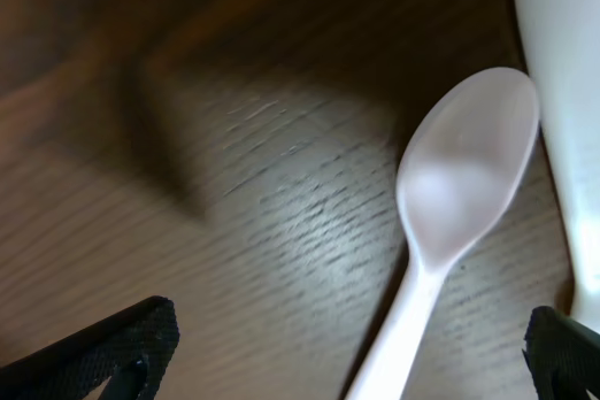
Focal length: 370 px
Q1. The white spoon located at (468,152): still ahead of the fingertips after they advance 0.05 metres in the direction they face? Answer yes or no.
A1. No.

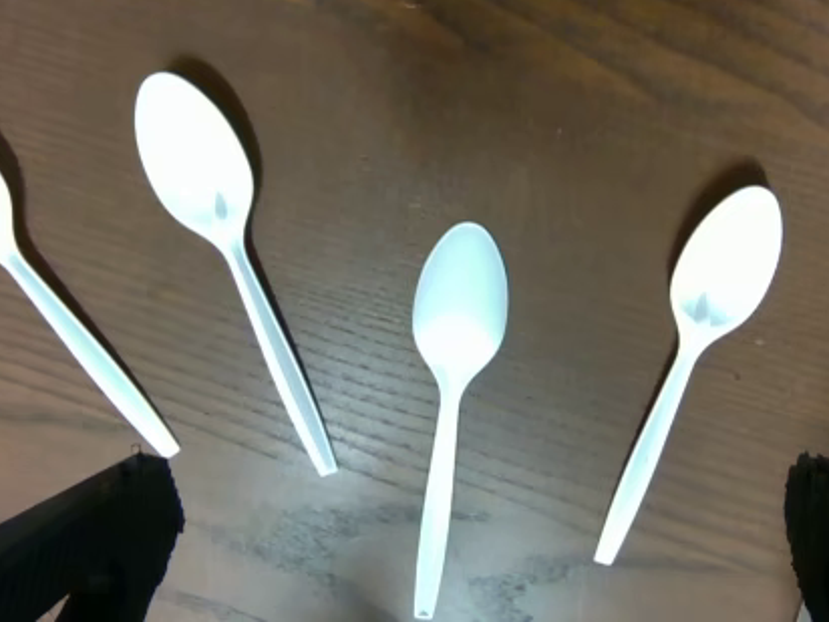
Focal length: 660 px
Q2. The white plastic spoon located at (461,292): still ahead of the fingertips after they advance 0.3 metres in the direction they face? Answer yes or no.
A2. No.

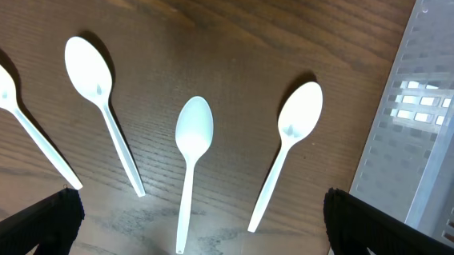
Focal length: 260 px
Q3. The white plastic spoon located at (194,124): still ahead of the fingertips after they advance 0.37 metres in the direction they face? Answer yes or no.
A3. No.

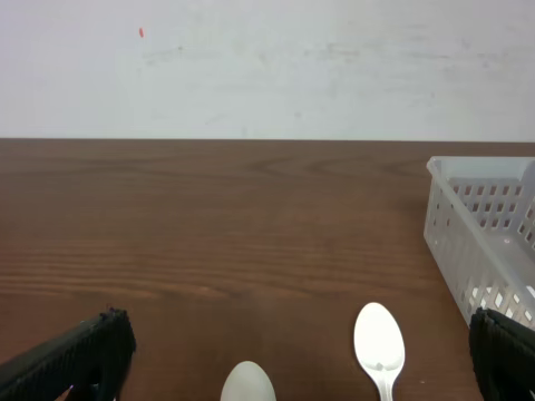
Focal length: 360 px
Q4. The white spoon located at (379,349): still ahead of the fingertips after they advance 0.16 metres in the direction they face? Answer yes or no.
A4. No.

